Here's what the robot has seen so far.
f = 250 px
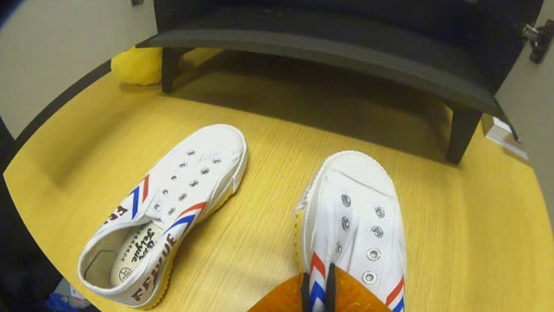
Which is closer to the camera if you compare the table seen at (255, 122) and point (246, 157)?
Point (246, 157).
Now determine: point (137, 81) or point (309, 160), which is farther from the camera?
Point (137, 81).
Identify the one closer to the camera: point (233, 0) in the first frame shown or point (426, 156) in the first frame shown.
Point (426, 156) in the first frame shown.
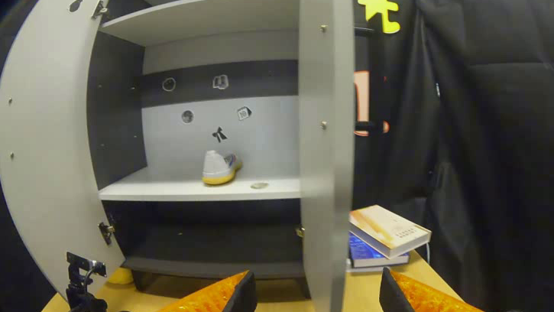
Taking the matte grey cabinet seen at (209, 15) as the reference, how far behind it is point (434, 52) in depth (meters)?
0.353 m.
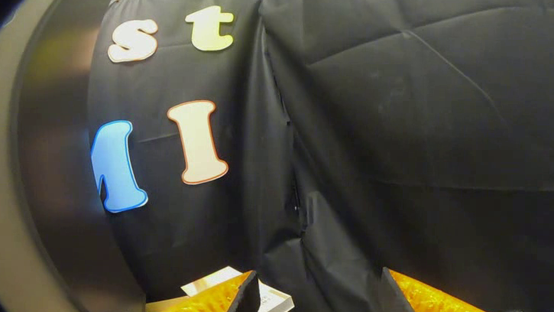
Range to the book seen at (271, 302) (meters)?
0.435 m.
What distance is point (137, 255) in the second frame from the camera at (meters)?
0.507 m.
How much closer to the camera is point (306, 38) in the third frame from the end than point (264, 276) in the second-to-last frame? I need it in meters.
0.207 m.
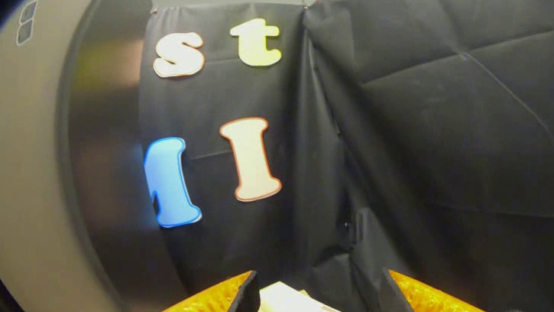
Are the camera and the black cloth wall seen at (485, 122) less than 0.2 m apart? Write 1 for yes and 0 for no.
0
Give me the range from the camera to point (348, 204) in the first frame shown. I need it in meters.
0.156 m.
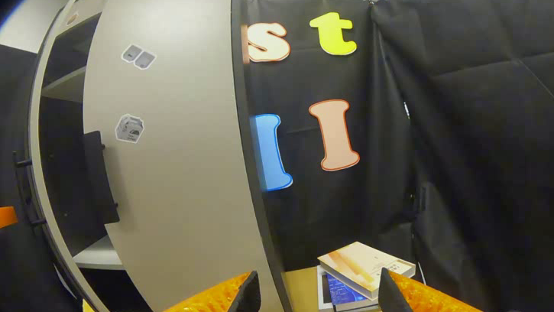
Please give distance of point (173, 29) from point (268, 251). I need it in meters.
0.440 m.
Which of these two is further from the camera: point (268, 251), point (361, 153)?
Point (361, 153).
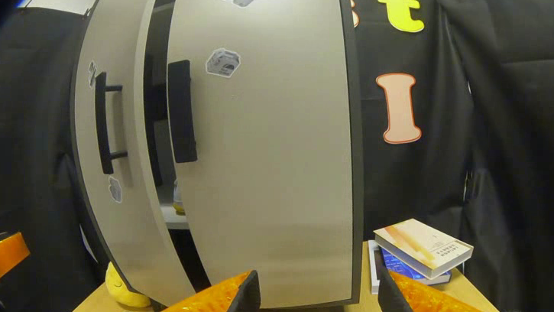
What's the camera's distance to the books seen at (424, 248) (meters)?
0.520 m.
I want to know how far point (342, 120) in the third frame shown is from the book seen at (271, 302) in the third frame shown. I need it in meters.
0.530 m.
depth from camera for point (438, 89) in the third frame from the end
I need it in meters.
0.431 m.
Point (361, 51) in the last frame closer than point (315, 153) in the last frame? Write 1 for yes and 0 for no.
0
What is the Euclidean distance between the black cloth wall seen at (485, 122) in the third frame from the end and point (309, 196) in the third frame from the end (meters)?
0.650 m.
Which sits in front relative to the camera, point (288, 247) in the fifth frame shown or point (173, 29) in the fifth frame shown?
Point (173, 29) in the fifth frame shown.
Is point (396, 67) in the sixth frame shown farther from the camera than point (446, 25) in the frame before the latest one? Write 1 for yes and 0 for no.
1
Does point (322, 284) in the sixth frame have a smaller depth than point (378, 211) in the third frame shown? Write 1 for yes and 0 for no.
1
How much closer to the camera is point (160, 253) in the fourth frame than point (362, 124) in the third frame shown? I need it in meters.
0.094 m.
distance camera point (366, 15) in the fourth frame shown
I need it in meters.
0.599 m.
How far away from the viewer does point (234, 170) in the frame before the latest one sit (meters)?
0.355 m.
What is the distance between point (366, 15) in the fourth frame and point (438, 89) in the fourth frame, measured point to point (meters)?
0.379 m.
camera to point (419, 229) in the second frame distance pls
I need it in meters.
0.606 m.
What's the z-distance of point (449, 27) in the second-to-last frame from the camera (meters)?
0.542 m.
